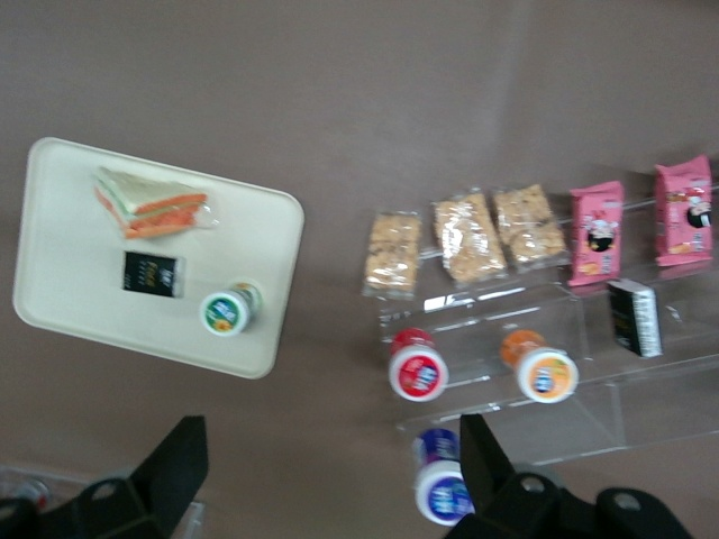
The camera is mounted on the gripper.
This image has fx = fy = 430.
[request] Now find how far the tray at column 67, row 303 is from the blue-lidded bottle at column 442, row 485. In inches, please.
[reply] It's about 22.1 inches.
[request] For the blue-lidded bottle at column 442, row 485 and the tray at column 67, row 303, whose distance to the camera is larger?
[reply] The tray is more distant.
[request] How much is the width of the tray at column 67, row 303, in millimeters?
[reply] 270 millimeters wide.
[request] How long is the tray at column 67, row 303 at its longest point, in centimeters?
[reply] Around 38.7 centimeters long.
